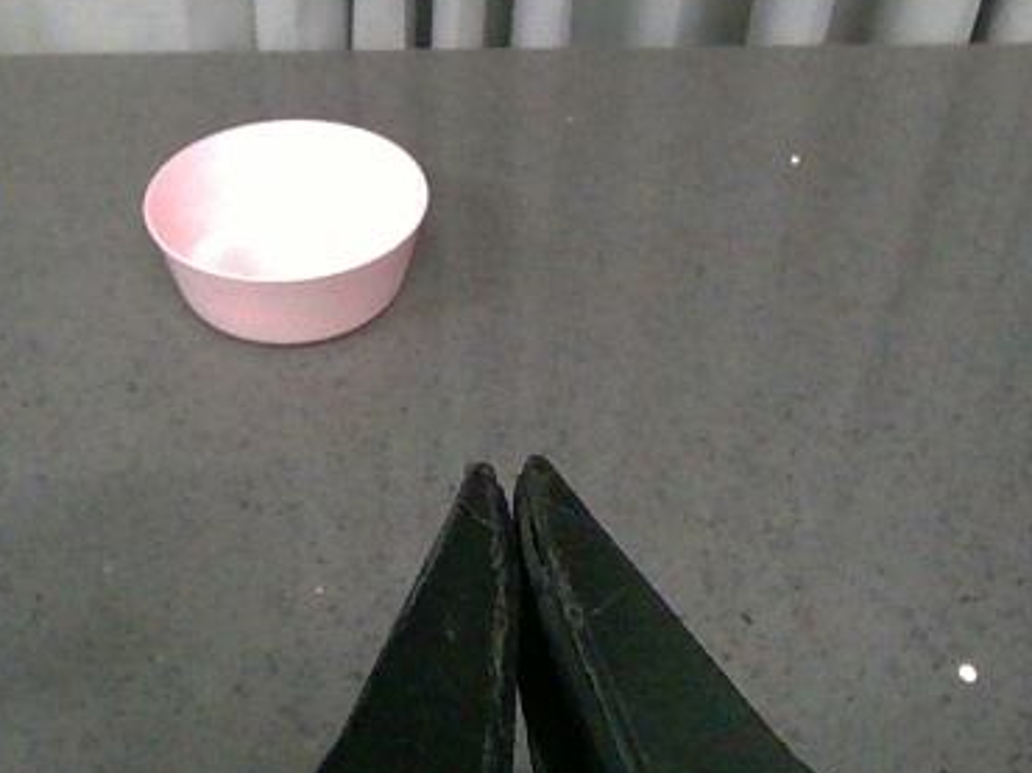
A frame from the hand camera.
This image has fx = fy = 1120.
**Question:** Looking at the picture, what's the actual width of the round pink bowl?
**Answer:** 11.4 centimeters

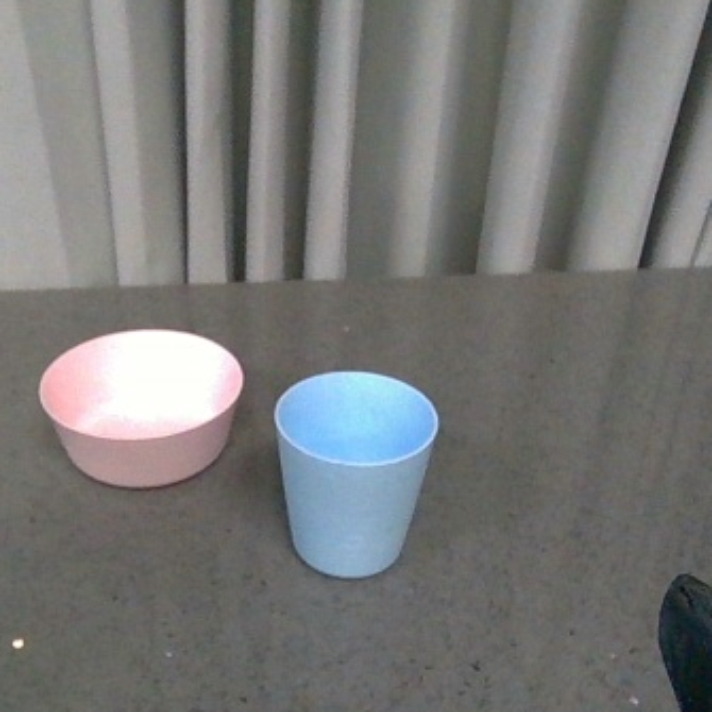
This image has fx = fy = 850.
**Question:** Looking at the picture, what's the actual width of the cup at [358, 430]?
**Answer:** 6.6 centimeters

